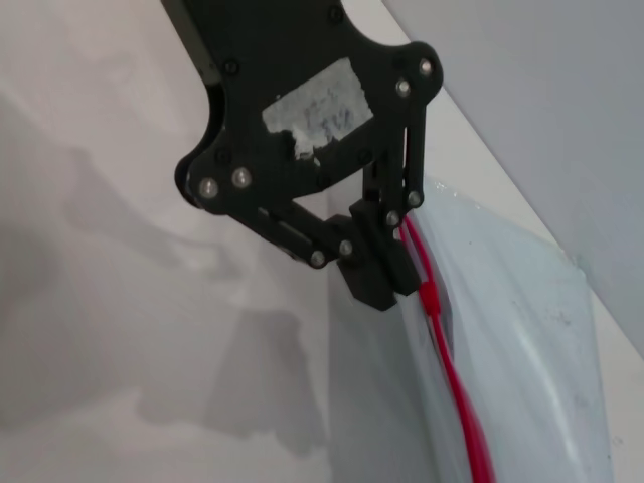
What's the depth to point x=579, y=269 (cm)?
Approximately 45.4 cm.
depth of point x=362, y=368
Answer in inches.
Looks like 12.6 in.
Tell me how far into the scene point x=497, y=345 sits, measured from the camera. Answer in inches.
About 14.5 in.
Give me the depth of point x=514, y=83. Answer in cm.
Point x=514, y=83 sits about 47.1 cm away.
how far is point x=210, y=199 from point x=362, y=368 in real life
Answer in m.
They're about 0.187 m apart.
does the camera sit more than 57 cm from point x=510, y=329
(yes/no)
No.
